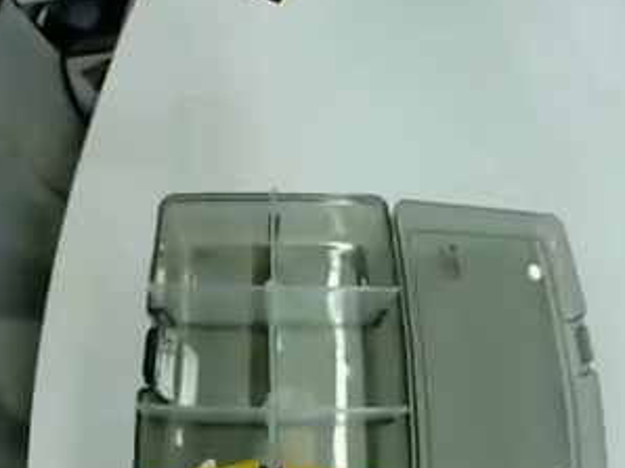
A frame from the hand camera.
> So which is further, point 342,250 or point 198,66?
point 198,66
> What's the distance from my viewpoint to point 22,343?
24 centimetres
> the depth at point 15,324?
24 centimetres
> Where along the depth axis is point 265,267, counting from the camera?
25 centimetres
